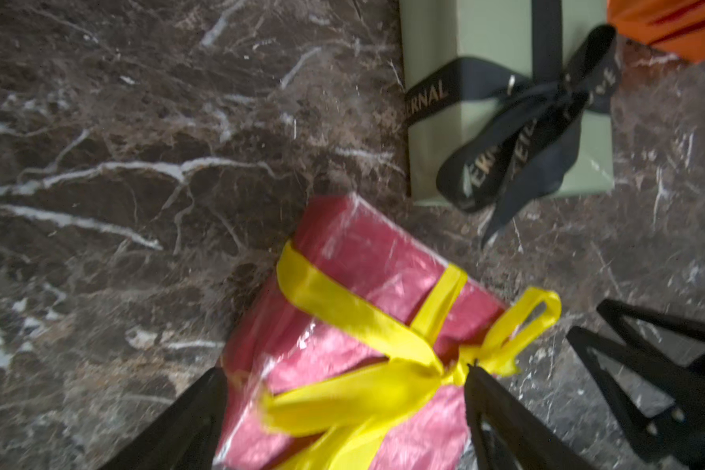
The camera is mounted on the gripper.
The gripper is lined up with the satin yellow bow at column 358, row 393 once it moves 1 cm to the right and 4 cm down.
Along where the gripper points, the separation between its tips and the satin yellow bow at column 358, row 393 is 2 cm.
